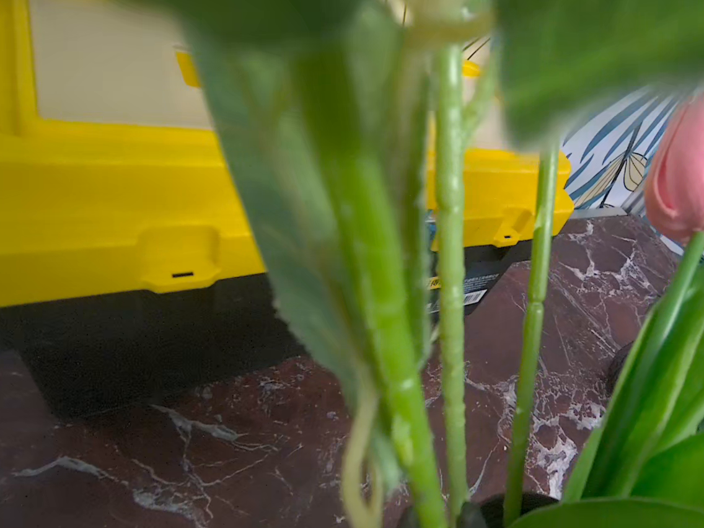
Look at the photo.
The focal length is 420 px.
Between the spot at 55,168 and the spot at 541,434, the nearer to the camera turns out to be the spot at 55,168.
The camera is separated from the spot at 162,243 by 0.19 m.
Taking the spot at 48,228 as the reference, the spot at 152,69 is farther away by 0.05 m.
